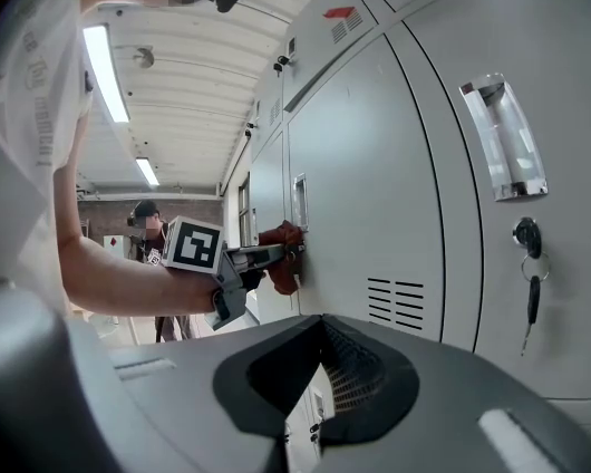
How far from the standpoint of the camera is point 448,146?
92 mm

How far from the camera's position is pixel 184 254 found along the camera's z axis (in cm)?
19.7

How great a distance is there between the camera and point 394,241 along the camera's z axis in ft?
0.478

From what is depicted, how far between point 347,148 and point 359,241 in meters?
0.119

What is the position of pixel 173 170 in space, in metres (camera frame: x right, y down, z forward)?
(-2.451, -1.275, 2.932)

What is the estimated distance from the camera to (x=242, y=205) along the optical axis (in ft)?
12.406

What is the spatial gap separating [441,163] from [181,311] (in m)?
0.345

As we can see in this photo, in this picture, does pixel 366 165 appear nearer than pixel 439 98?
No

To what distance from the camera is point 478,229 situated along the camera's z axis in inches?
3.14

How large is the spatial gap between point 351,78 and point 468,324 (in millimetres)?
311

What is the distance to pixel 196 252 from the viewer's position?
0.204 meters

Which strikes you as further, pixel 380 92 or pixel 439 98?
pixel 380 92

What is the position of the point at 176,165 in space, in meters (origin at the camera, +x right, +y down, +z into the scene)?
(-2.284, -1.304, 2.808)

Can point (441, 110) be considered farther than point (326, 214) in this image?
No

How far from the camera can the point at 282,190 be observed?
0.360 metres

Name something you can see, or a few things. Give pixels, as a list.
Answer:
- key [530, 242]

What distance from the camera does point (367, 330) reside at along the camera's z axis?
0.264 feet

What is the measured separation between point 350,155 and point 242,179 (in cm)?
357.6
